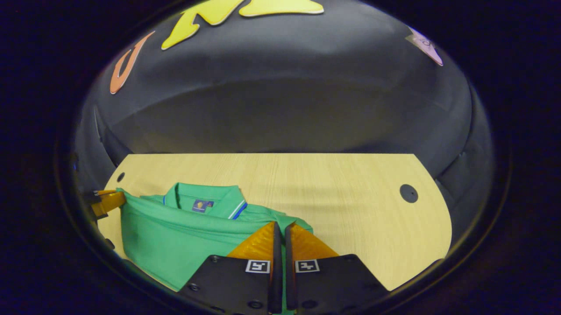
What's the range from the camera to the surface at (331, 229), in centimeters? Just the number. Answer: 17.3
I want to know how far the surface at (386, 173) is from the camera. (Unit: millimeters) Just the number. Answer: 258
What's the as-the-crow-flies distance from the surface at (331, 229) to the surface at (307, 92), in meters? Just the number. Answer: 0.249
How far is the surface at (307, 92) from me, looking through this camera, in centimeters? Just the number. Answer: 21.2
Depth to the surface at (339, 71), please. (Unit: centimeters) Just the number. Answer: 17.5
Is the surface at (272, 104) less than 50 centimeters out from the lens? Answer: Yes.
